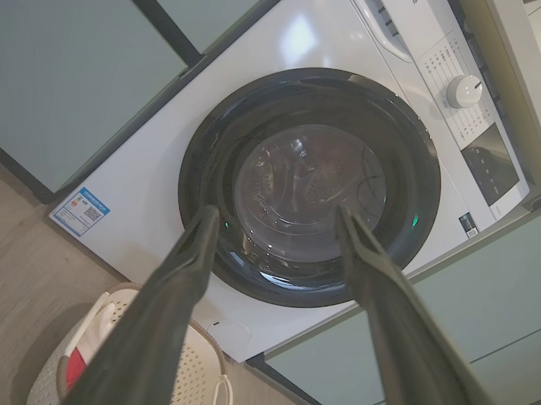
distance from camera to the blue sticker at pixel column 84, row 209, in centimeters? about 60.1 cm
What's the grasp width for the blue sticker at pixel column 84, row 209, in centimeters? about 6.7 cm
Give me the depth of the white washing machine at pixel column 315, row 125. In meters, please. about 0.539 m
